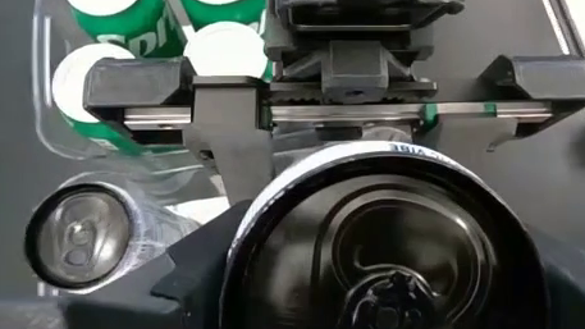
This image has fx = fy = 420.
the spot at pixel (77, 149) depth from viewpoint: 16.0 inches
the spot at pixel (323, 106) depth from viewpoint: 6.2 inches
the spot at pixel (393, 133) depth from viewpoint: 6.2 inches
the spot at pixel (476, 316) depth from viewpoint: 2.9 inches
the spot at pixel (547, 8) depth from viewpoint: 17.3 inches
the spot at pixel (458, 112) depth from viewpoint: 5.9 inches
